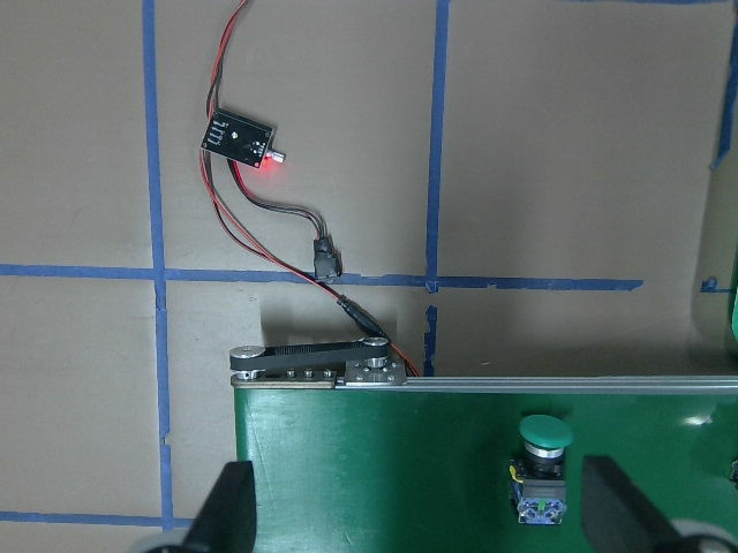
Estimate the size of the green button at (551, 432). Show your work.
True size ≈ 4.0 cm
Endpoints: (520, 432), (571, 432)
Size in pixels = 571 − 520 = 51 px
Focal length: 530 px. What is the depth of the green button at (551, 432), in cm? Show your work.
Distance from the camera = focal length × true size ÷ size in pixels = 530 × 4.0 ÷ 51 = 41.6 cm
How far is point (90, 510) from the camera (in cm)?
51.1
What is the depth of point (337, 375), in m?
0.425
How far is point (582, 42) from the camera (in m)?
0.442
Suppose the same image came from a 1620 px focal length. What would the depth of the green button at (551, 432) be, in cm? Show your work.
Distance from the camera = focal length × true size ÷ size in pixels = 1620 × 4.0 ÷ 51 = 127.1 cm
